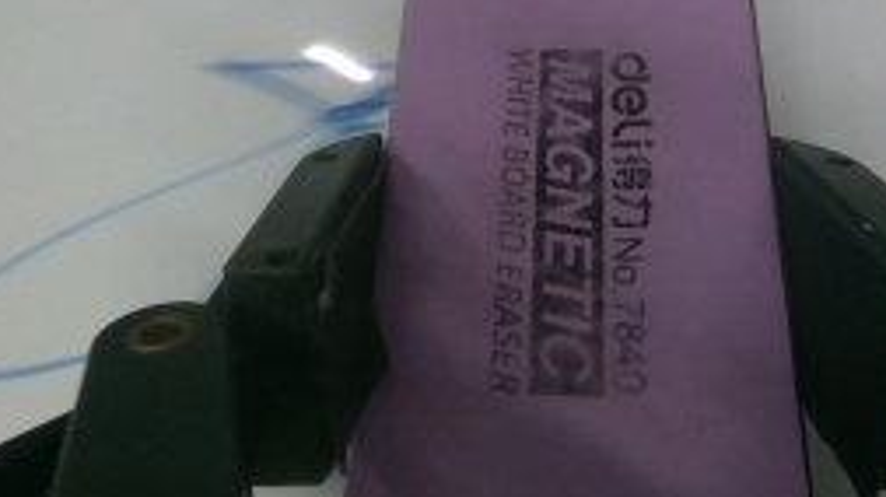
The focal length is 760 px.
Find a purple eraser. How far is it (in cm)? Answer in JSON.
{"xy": [576, 439], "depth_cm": 7.7}
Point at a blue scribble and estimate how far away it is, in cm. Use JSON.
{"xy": [323, 120], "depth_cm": 14.0}
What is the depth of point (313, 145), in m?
0.14
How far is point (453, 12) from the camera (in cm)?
9.8
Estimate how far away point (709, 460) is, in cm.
7.5
